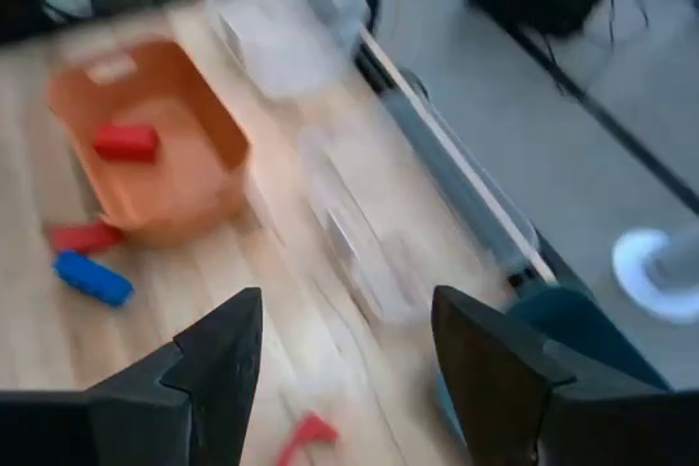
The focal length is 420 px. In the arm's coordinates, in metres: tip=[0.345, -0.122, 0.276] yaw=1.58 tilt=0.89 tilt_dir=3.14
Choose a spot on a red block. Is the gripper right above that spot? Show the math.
Red block: at (123, 143)
Where the gripper would land: (309, 422)
Error right in the picture ≈ -0.191 m
Error up in the picture ≈ 0.258 m
Picture right, in the arm's axes = (cos(yaw), sin(yaw)) = (cos(1.58), sin(1.58)) = (-0.009, 1.000)
Picture up, in the arm's axes = (-sin(yaw), cos(yaw)) = (-1.000, -0.009)
Move = error right × picture right + error up × picture up = -0.191 × (-0.009, 1.000) + 0.258 × (-1.000, -0.009) = (-0.256, -0.193) m
Goal = tip + move = (0.345, -0.122) + (-0.256, -0.193) = (0.089, -0.315) m
Distance to move = √((-0.256)² + (-0.193)²) = 0.321 m
Lined up (within 0.02 m)? 0.321 ≥ 0.02, so no
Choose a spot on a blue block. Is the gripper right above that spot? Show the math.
Blue block: at (83, 273)
Where the gripper would land: (309, 422)
Error right in the picture ≈ -0.199 m
Error up in the picture ≈ 0.116 m
Picture right, in the arm's axes = (cos(yaw), sin(yaw)) = (cos(1.58), sin(1.58)) = (-0.009, 1.000)
Picture up, in the arm's axes = (-sin(yaw), cos(yaw)) = (-1.000, -0.009)
Move = error right × picture right + error up × picture up = -0.199 × (-0.009, 1.000) + 0.116 × (-1.000, -0.009) = (-0.114, -0.200) m
Goal = tip + move = (0.345, -0.122) + (-0.114, -0.200) = (0.231, -0.322) m
Distance to move = √((-0.114)² + (-0.200)²) = 0.230 m
Lined up (within 0.02 m)? 0.230 ≥ 0.02, so no
